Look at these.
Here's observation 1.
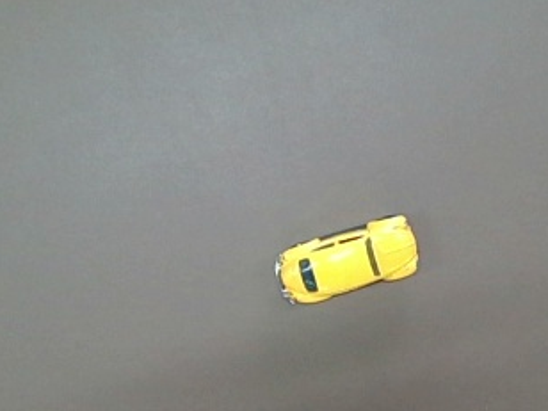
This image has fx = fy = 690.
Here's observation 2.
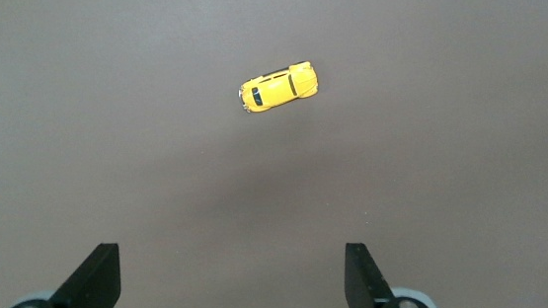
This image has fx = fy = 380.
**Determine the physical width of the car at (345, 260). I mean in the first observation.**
4.3 cm.

